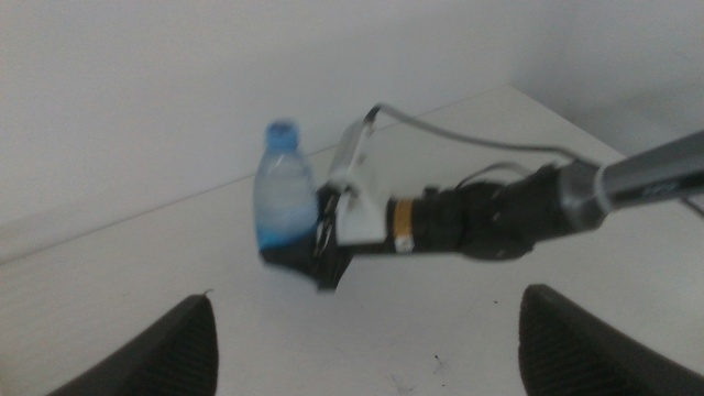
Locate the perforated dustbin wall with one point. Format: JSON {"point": null}
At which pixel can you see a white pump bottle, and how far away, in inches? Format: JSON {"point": null, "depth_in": null}
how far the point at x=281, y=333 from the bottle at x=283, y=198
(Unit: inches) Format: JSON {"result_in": 6.1}
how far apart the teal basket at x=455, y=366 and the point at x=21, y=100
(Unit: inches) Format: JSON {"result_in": null}
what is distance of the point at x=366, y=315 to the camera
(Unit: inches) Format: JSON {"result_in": 21.5}
